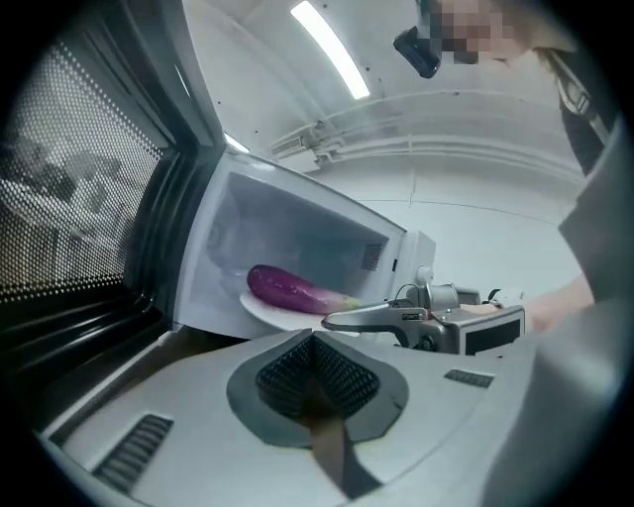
**Question:** The spot at pixel 220,354 vs the spot at pixel 345,219, which is nearer the lens? Answer in JSON.
**Answer:** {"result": "spot at pixel 220,354"}

**Question:** Is the spot at pixel 372,237 at a shallower depth than the spot at pixel 341,373? Answer in JSON.
**Answer:** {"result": false}

**Question:** Compute the depth of the spot at pixel 369,293 in camera coordinates. Use cm. Answer in JSON.
**Answer:** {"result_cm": 27.0}

**Question:** need distance the spot at pixel 369,293 to the spot at pixel 220,354
Use cm. Answer in JSON.
**Answer:** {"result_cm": 25.6}

**Question:** How far is the spot at pixel 430,247 from where the picture was taken? Use cm. Answer in JSON.
**Answer:** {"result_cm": 26.2}

**Question:** In three-dimensional space, how far apart are the spot at pixel 341,373 and the spot at pixel 430,247? Use cm. Answer in JSON.
**Answer:** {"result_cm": 30.0}

**Question:** How far back from the lens is the spot at pixel 235,272? Use cm. Answer in JSON.
**Answer:** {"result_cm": 38.5}

